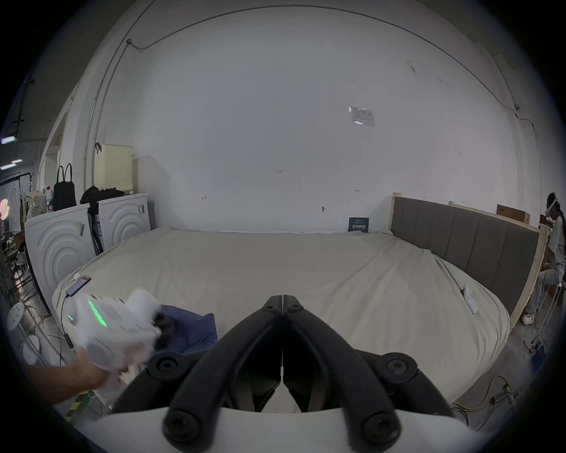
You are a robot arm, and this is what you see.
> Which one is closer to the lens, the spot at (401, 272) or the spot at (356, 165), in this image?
the spot at (401, 272)
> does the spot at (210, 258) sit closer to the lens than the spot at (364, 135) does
yes
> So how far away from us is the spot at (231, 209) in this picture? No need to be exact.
133 cm
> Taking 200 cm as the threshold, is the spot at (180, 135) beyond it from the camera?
no
